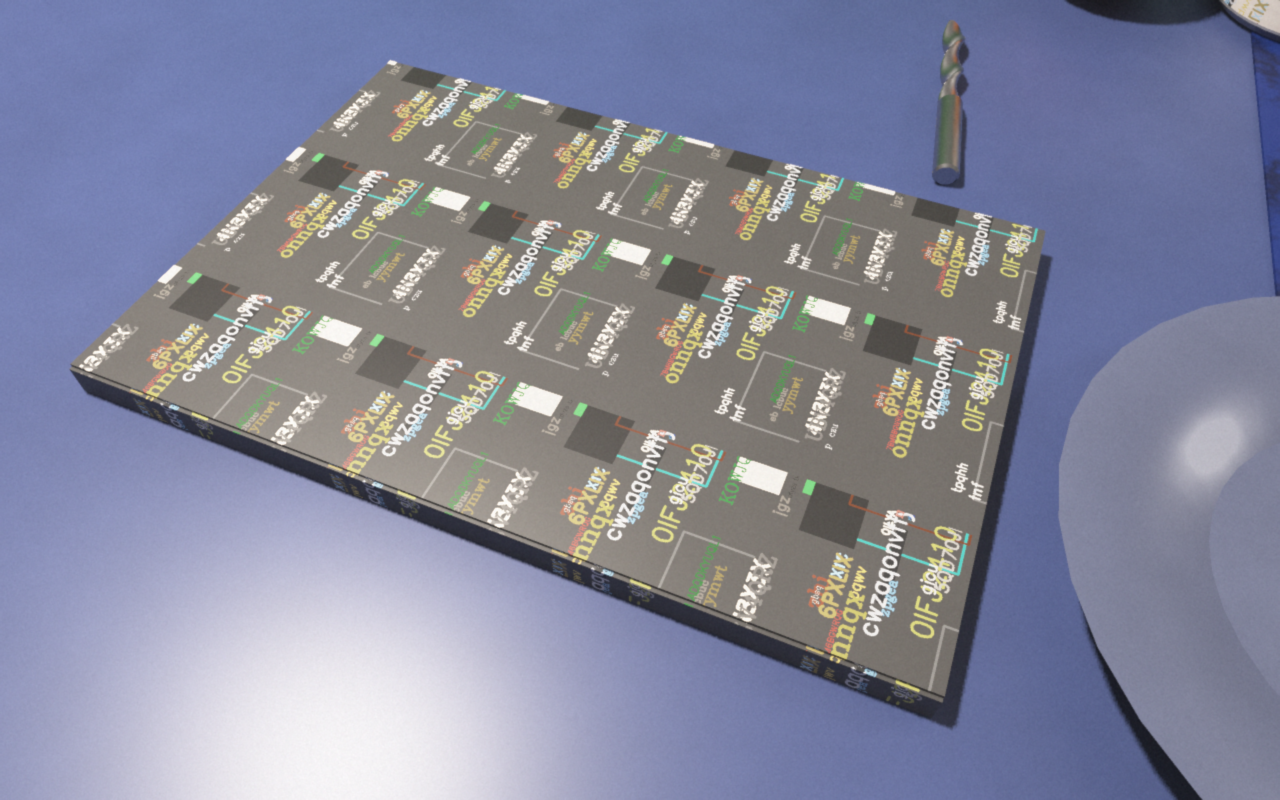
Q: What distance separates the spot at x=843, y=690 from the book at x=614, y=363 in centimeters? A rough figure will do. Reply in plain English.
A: About 10 centimeters.
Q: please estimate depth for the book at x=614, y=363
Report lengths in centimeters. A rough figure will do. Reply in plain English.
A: The depth is 25 centimeters.
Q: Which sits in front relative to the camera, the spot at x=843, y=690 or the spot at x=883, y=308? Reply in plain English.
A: The spot at x=843, y=690 is the nearer one.
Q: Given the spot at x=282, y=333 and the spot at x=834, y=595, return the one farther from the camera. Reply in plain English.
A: The spot at x=282, y=333 is farther.
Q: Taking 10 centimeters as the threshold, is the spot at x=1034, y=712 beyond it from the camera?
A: yes
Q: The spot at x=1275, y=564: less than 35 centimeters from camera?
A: yes
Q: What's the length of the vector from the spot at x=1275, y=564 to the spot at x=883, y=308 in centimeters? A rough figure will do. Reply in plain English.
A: I get 11 centimeters.
